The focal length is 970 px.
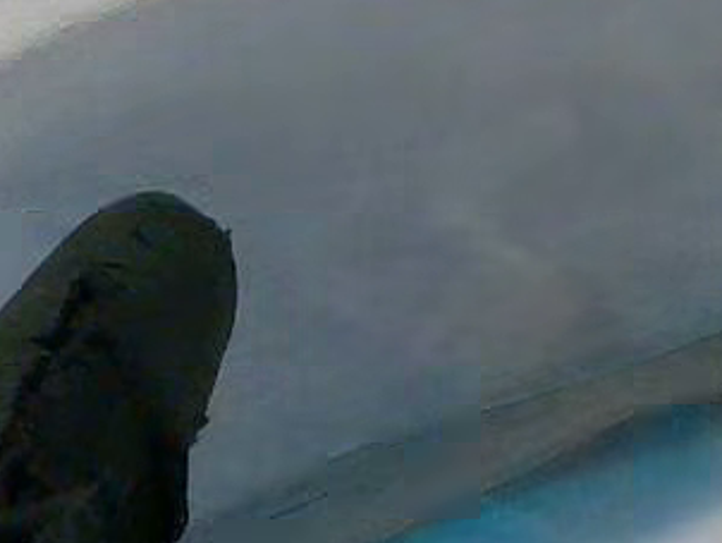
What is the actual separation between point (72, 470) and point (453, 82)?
8.02 inches

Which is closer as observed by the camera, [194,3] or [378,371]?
[378,371]

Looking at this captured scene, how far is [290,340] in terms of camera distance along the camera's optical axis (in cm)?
23.5

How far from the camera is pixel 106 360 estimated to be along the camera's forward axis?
7.6cm

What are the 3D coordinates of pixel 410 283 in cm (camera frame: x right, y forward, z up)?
(1.2, 23.8, -0.3)

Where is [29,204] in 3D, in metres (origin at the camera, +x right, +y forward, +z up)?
(-0.078, 0.244, 0.017)

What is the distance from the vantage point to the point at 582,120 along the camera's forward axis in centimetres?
25.0

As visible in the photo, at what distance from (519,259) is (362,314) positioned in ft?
0.133

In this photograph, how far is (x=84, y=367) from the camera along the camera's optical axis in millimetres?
74

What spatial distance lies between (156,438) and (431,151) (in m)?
0.175

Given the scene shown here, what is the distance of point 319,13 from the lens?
0.940ft

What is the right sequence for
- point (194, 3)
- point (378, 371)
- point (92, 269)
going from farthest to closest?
point (194, 3)
point (378, 371)
point (92, 269)

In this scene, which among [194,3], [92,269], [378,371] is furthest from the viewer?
[194,3]

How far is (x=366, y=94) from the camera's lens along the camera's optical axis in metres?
0.259

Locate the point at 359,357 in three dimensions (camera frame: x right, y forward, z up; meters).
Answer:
(0.000, 0.237, -0.020)

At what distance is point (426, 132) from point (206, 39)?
0.252 feet

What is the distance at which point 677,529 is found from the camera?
31.1 cm

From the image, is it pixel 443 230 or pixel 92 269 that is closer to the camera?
pixel 92 269

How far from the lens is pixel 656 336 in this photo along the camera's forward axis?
9.77 inches

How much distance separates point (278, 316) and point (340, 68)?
2.90 inches

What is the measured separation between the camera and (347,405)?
238mm

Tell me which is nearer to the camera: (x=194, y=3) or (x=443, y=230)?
(x=443, y=230)

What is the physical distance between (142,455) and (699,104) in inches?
8.32
